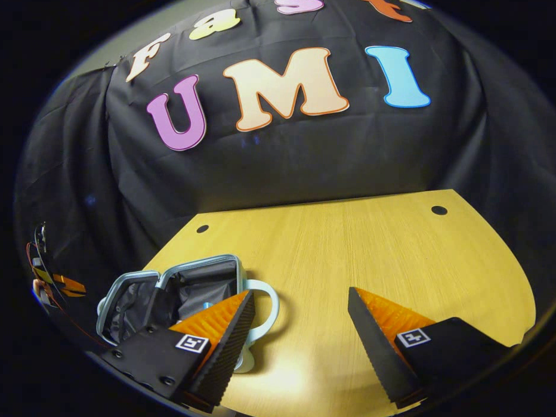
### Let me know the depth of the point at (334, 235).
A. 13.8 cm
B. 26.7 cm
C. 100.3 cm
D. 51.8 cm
D.

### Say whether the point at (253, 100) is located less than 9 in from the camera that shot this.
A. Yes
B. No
B.

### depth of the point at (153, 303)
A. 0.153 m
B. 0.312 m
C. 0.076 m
B.

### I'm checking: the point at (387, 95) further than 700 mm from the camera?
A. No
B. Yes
A.

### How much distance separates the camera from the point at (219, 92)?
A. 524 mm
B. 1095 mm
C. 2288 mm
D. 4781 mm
A.

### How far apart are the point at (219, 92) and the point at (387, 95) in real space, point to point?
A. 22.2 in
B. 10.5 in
A.

